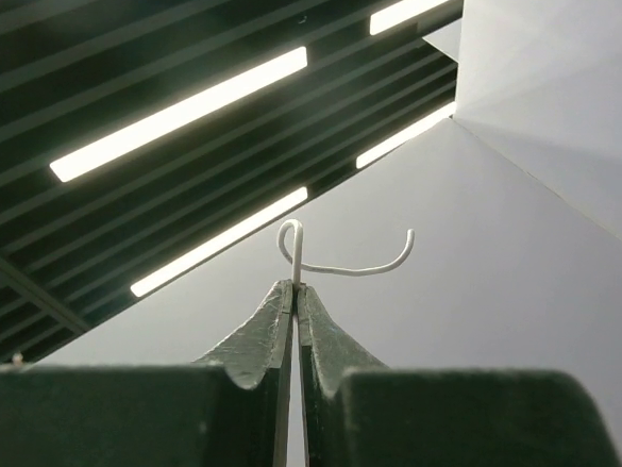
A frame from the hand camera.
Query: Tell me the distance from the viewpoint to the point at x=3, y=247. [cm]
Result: Approximately 154.2 cm.
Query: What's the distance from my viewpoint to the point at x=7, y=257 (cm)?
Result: Approximately 157.1 cm.
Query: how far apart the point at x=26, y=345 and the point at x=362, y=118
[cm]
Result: Approximately 210.4 cm.
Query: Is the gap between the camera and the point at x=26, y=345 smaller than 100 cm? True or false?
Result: False.
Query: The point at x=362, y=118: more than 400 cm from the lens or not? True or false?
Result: False.
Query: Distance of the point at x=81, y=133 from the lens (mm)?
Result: Approximately 1508 mm.
